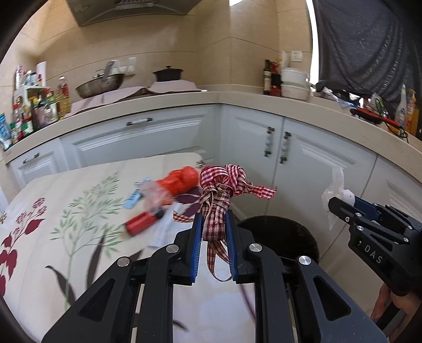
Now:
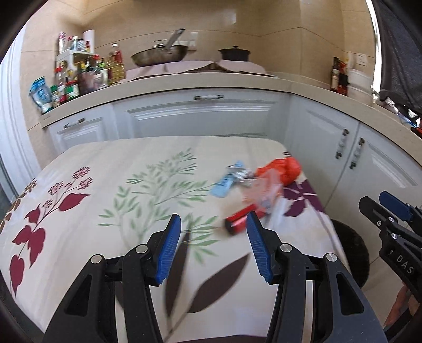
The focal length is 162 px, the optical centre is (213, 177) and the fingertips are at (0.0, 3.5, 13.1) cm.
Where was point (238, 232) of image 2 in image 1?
[136, 233]
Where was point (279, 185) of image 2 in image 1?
[164, 192]
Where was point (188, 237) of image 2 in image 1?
[103, 240]
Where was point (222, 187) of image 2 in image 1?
[131, 200]
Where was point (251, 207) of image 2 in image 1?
[143, 214]
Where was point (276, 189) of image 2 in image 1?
[162, 196]
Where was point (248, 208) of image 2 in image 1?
[140, 215]
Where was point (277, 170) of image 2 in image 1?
[168, 181]
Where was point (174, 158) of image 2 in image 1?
[104, 182]
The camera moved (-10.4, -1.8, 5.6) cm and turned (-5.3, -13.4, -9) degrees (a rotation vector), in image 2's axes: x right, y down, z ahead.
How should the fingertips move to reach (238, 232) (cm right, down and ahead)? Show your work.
In image 1: (136, 233)
Lens distortion: too large to triangulate
Depth by eye: about 19.1 cm
Right of the camera: about 3.1 cm
Down from the camera: about 6.8 cm
From the fingertips = (right, down, depth) - fingertips = (3.1, 6.8, 19.1) - (0.0, 3.5, 13.1) = (3.1, 3.3, 6.0) cm
If I closed now, would that point be between the fingertips? no
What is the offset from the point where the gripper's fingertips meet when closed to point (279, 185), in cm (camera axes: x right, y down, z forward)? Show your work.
In image 1: (164, 192)
Lens distortion: too large to triangulate
Depth by eye: about 19.7 cm
Right of the camera: about 8.5 cm
Down from the camera: about 1.0 cm
From the fingertips = (right, down, depth) - fingertips = (8.5, 1.0, 19.7) - (0.0, 3.5, 13.1) = (8.5, -2.5, 6.6) cm
If I closed now, would that point be between the fingertips? no
